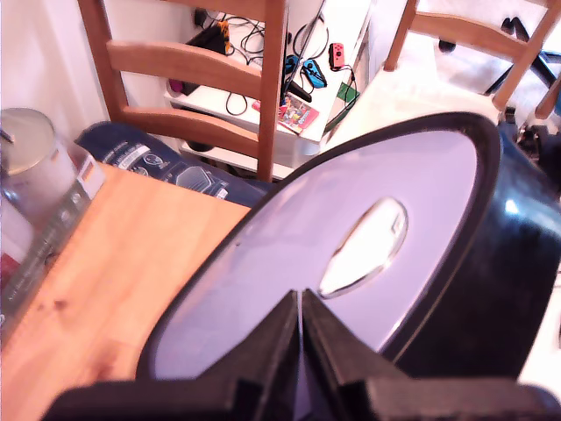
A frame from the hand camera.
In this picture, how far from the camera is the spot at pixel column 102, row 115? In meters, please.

0.782 meters

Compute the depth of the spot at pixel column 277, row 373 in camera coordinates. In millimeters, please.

86 millimeters

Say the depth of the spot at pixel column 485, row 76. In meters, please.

1.733 meters

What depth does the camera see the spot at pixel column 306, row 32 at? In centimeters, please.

123.5 centimeters

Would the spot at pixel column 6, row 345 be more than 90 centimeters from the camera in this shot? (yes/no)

No

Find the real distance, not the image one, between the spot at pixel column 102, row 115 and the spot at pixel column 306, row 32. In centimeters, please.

72.1 centimeters

